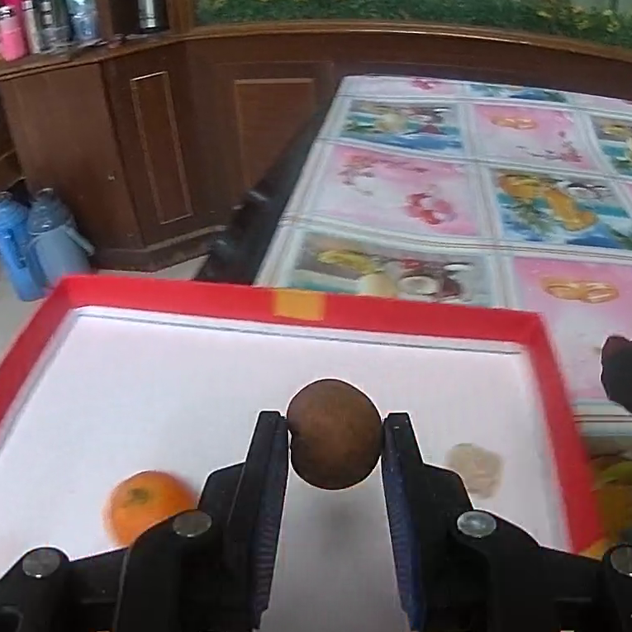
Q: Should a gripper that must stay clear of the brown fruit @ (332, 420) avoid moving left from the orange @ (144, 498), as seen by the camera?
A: no
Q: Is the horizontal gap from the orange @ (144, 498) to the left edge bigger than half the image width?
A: no
